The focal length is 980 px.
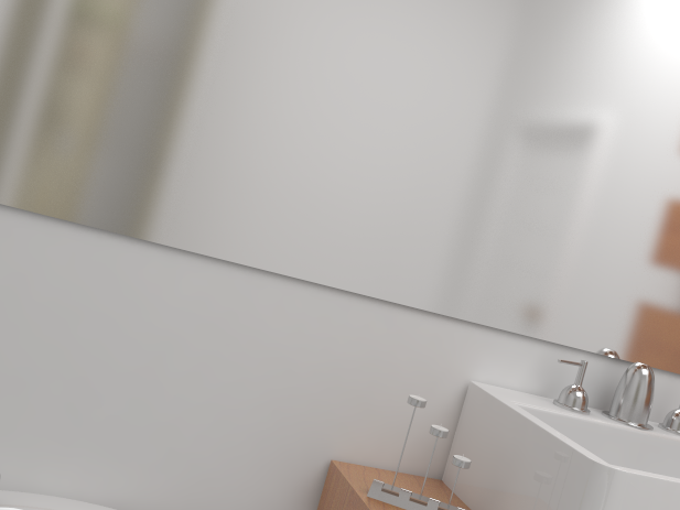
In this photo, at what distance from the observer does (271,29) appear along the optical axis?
1822 mm

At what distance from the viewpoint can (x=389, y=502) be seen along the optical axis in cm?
178

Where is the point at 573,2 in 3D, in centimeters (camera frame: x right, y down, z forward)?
(48, -52, 197)

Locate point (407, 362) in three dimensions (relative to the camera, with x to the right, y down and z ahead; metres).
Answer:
(0.14, 0.22, 1.99)

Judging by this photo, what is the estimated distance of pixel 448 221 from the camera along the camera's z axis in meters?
1.96

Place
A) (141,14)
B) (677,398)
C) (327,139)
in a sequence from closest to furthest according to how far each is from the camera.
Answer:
(141,14) → (327,139) → (677,398)

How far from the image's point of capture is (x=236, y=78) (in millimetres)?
1817

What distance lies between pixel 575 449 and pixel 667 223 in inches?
28.6

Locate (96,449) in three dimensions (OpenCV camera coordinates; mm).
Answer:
(-443, 356, 1850)

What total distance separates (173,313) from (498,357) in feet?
2.21

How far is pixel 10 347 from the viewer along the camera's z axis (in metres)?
1.79

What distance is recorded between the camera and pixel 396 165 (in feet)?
6.30

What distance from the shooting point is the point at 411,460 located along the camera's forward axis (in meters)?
2.02

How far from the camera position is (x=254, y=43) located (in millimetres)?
1817

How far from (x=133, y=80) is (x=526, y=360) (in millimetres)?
974

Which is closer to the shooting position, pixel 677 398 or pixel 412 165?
pixel 412 165

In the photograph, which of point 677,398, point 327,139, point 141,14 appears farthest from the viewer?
point 677,398

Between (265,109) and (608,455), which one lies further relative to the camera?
(608,455)

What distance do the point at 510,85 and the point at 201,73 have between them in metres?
0.62

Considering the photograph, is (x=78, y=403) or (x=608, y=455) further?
(x=608, y=455)

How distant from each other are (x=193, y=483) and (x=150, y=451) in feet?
0.35

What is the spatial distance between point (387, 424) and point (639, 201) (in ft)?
2.37

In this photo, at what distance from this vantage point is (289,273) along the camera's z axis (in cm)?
189
